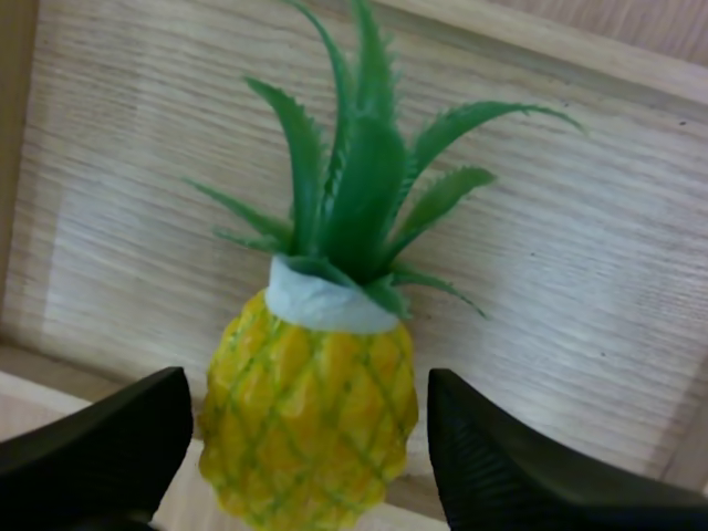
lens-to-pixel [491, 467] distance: 7.4 cm
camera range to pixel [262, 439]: 9.0 cm
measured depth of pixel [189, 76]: 13.6 cm
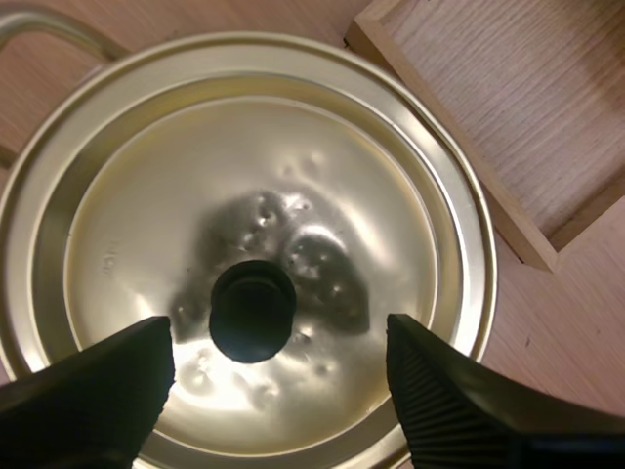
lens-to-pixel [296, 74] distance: 12.2 cm
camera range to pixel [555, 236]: 20.5 cm
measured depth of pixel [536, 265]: 20.4 cm
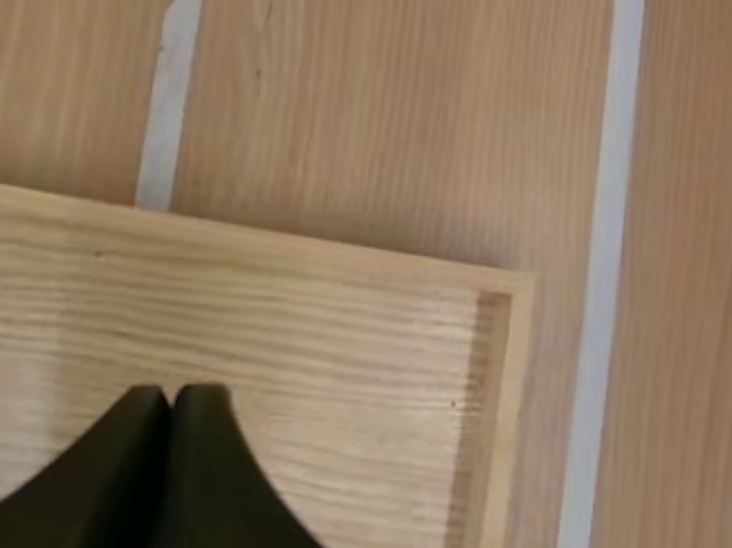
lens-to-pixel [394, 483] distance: 30.6 cm
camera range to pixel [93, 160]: 29.0 cm
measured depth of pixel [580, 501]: 32.9 cm
